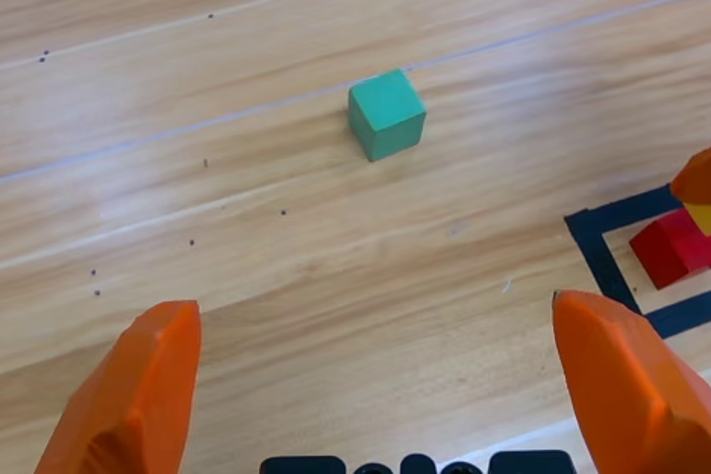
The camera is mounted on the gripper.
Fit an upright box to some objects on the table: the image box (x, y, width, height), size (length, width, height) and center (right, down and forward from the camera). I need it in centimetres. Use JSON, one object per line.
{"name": "green cube", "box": [349, 70, 77, 92], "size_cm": [4.6, 4.5, 4.0], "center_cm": [2.0, -8.1, 43.3]}

